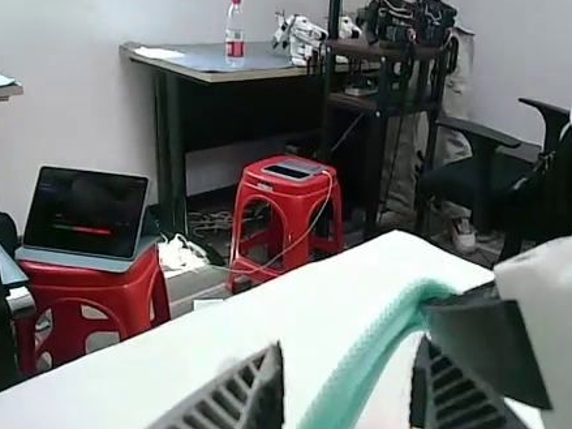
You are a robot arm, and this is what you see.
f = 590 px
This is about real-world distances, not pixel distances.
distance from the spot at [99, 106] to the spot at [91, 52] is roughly 0.21 m
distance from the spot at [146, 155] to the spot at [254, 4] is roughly 0.85 m
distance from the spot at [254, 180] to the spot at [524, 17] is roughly 1.39 m
